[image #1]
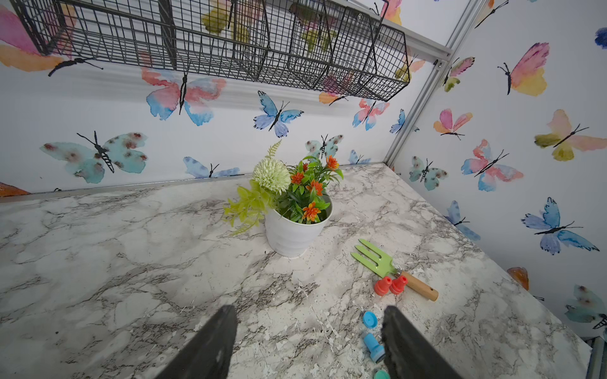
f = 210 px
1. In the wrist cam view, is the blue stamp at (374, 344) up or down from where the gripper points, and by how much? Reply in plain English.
Looking through the wrist camera, the vertical separation between the gripper's forward line and the blue stamp at (374, 344) is 278 mm down.
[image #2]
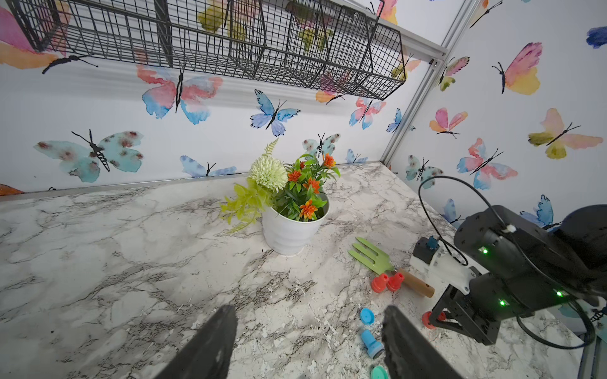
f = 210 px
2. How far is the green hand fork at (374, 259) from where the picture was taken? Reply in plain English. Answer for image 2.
The green hand fork at (374, 259) appears at a camera distance of 491 mm.
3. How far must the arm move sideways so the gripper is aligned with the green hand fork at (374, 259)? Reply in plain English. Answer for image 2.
Measured sideways from the fingers, the position of the green hand fork at (374, 259) is 157 mm to the right.
